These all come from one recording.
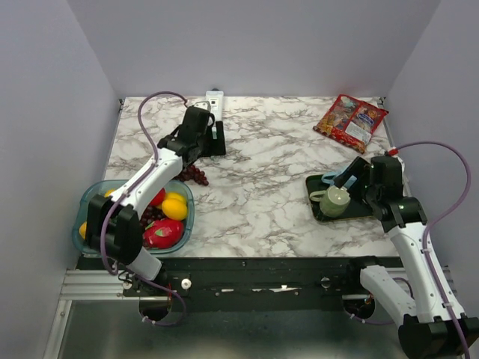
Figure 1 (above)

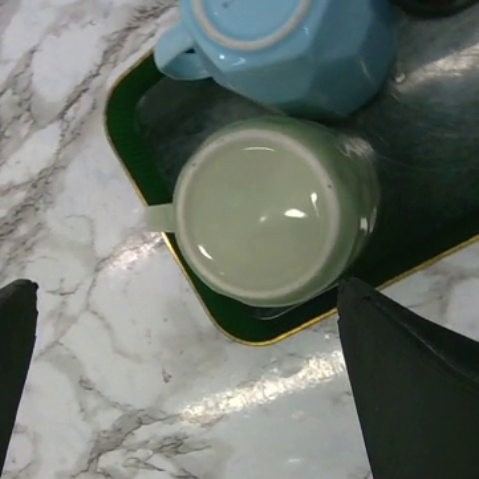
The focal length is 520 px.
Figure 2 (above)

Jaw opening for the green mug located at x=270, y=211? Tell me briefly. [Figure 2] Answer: Around 8.0 cm, I'd say.
